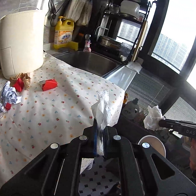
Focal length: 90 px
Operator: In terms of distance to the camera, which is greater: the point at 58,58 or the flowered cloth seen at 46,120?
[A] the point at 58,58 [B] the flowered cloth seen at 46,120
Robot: A
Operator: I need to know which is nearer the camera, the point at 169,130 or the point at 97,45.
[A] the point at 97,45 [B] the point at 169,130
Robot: A
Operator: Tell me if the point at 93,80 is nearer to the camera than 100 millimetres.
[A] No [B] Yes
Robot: A
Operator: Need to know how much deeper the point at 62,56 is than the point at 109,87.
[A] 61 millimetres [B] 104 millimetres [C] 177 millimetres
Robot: C
